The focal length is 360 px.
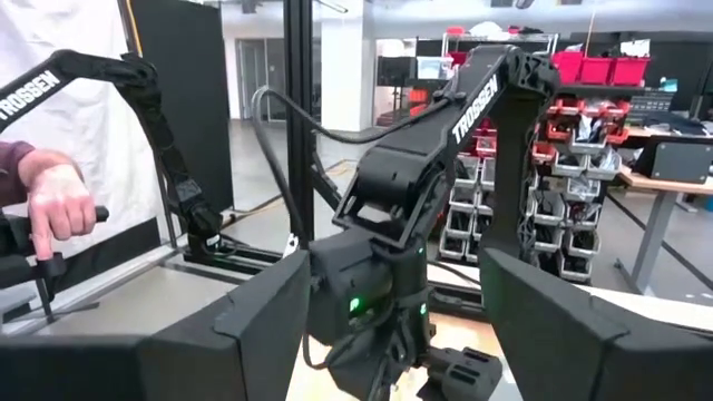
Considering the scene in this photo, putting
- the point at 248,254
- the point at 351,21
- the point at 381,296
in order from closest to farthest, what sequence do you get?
1. the point at 381,296
2. the point at 248,254
3. the point at 351,21

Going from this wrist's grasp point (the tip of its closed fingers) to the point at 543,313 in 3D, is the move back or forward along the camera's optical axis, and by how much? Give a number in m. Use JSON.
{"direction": "back", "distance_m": 0.034}

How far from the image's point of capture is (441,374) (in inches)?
12.12

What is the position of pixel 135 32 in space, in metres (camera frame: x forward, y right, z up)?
(2.186, -1.364, 1.041)

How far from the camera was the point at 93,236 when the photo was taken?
6.906ft

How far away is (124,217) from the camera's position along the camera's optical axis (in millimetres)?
2278

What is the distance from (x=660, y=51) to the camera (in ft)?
12.500

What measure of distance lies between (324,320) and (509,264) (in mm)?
173

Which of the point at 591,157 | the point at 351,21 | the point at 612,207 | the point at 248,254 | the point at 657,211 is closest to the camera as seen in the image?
the point at 248,254

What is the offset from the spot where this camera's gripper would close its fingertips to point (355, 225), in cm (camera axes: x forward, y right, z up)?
(18.2, -1.2, 0.0)

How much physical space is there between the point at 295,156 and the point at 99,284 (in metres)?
2.167

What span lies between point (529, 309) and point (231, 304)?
0.209ft

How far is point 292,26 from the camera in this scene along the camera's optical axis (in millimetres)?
546

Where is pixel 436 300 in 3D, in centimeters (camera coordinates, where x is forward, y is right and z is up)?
(62.1, 13.5, -16.8)

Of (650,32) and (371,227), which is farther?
(650,32)

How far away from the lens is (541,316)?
2.96 inches

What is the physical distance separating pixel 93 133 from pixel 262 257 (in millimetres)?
1892

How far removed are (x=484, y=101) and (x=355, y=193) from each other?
0.502 ft

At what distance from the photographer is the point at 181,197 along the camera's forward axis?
704 mm

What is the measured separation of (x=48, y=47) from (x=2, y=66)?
0.229m

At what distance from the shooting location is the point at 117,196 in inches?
87.08

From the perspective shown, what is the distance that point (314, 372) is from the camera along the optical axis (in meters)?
0.490

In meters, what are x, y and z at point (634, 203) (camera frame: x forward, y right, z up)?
(3.583, 2.781, -0.007)

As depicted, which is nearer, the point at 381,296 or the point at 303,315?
the point at 303,315

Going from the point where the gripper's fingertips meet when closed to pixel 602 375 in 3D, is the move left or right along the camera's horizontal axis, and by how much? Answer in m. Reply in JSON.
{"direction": "right", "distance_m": 0.030}

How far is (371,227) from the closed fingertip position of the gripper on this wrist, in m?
0.173

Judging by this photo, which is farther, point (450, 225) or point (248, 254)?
point (450, 225)
